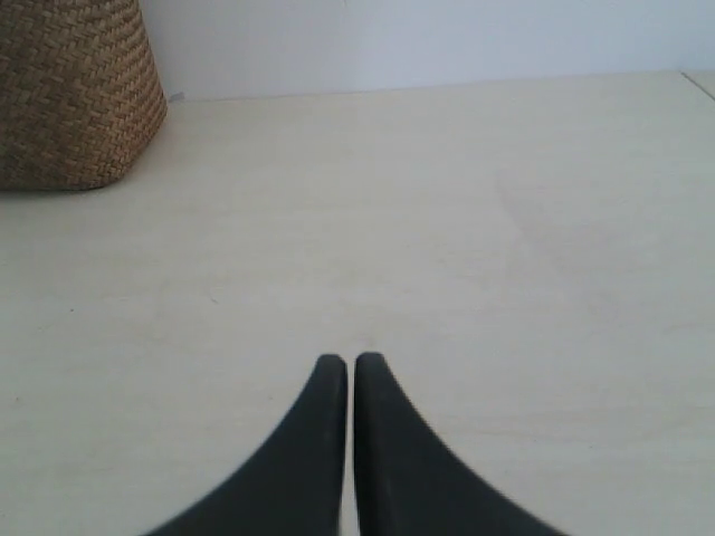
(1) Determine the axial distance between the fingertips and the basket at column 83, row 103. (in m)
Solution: Roughly 0.363 metres.
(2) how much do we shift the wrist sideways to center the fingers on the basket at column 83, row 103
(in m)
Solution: Left 0.216 metres.
